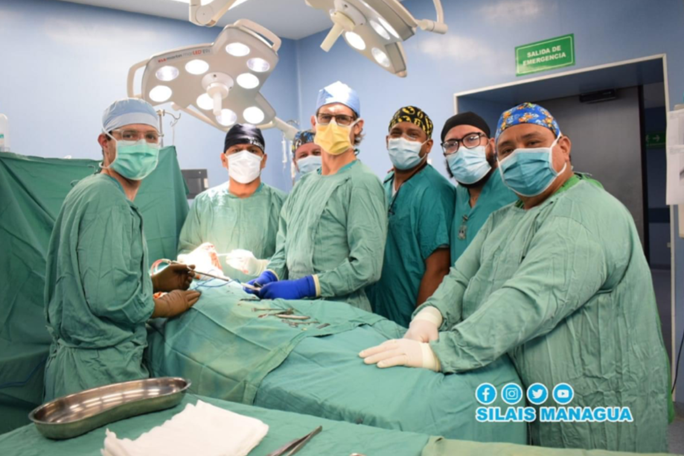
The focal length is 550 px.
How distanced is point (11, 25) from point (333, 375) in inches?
163

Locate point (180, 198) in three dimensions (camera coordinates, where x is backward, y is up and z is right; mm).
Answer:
(-3184, 171, -940)

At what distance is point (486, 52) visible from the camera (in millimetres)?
4115

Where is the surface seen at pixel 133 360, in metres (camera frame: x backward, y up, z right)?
(-1.80, -0.43, -0.69)

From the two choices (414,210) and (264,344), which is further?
(414,210)

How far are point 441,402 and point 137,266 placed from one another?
107cm

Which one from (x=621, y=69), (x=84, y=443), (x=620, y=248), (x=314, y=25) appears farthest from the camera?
(x=314, y=25)

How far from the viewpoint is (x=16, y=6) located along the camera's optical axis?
4.14m

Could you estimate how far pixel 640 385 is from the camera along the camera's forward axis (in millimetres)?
1464

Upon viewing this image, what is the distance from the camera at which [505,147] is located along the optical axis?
5.74ft

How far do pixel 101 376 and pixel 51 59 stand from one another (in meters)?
3.49

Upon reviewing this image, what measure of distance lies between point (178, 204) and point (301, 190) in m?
0.98

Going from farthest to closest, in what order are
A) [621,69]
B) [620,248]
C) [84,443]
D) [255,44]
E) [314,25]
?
[314,25] > [621,69] > [255,44] > [620,248] > [84,443]

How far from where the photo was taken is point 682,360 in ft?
10.6

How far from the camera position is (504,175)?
171 cm

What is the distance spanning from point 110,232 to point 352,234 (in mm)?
904

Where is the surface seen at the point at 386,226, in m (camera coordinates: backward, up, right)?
(-2.31, 0.01, 0.19)

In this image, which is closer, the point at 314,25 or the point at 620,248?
the point at 620,248

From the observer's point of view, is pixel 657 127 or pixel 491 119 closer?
pixel 491 119

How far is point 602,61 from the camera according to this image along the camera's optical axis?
3.49 meters

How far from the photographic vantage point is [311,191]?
243 cm

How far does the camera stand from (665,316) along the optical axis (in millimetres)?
4915

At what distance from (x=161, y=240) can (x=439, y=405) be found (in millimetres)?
2128
